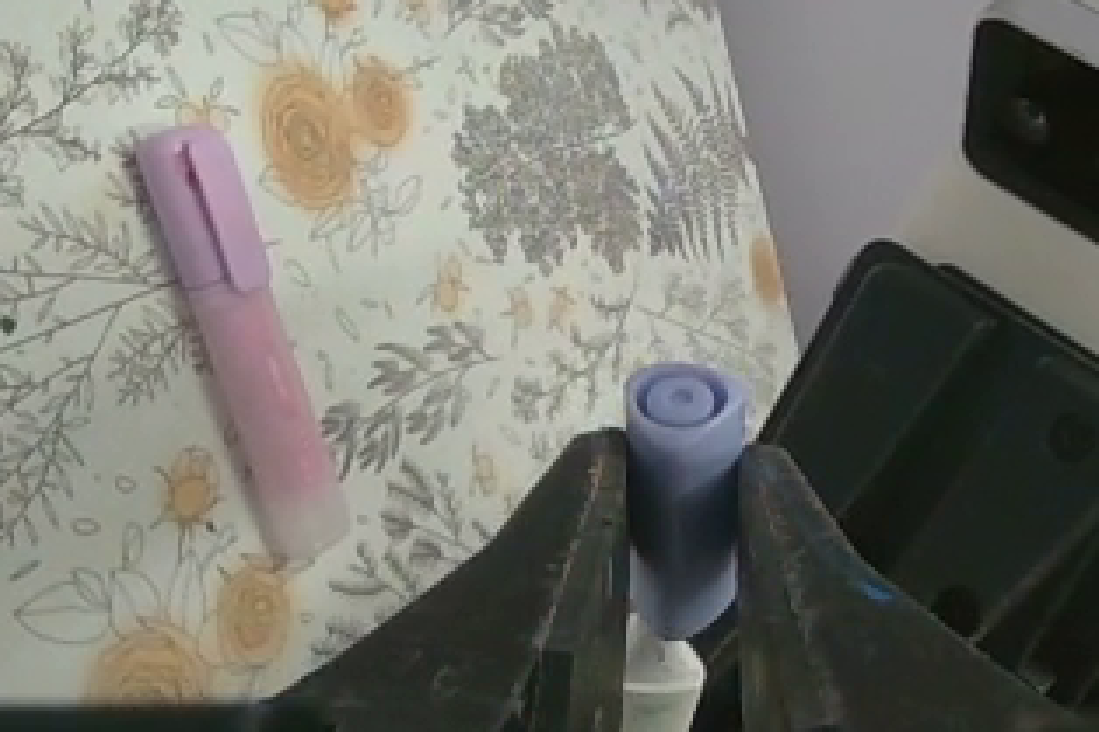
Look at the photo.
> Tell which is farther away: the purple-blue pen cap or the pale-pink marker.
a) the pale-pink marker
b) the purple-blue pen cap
a
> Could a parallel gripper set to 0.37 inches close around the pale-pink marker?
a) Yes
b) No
b
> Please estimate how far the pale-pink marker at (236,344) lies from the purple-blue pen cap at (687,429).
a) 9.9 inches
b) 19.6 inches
a
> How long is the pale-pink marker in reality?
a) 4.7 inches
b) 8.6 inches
a
